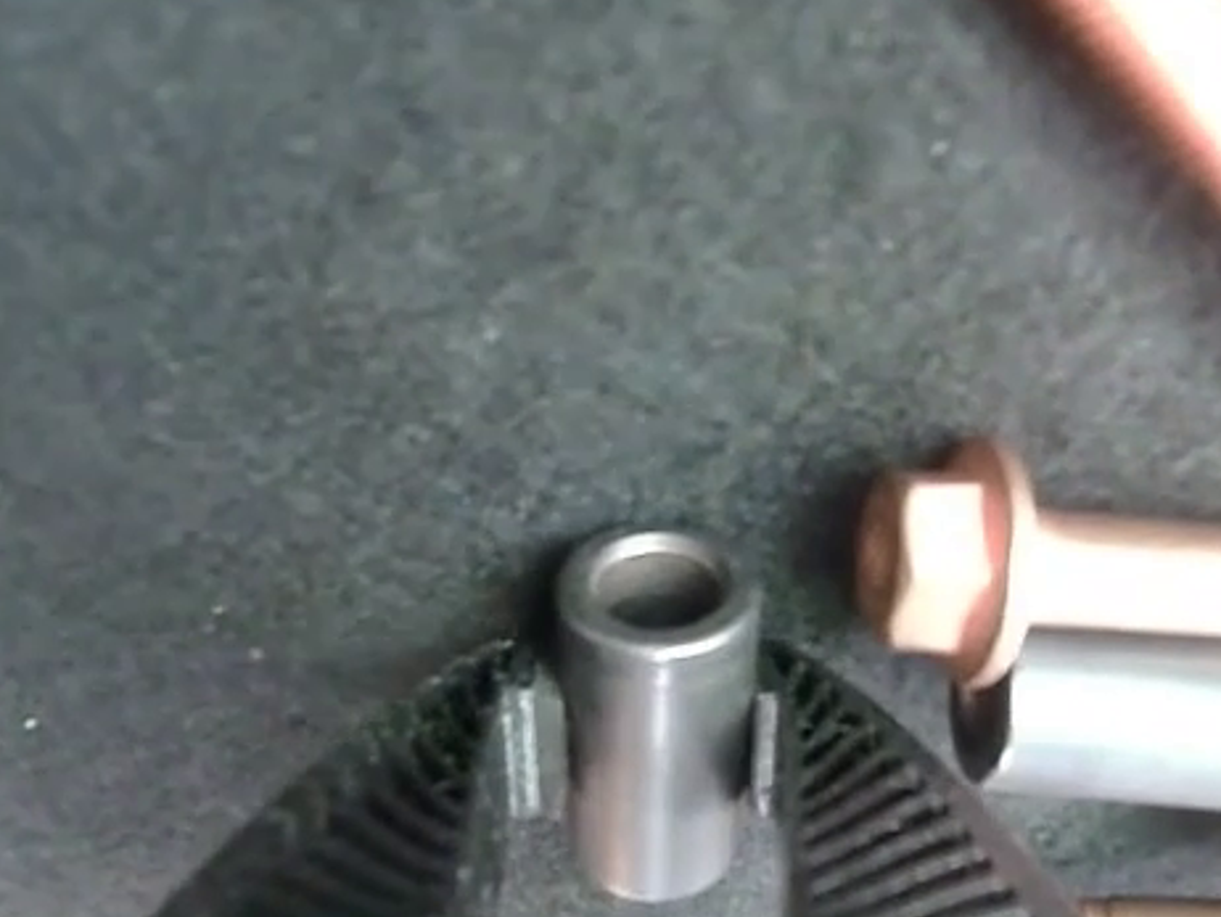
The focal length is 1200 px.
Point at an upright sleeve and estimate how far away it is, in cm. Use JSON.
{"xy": [651, 738], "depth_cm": 11.2}
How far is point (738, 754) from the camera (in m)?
0.119
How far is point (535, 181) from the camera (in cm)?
10.0
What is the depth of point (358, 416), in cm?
11.5
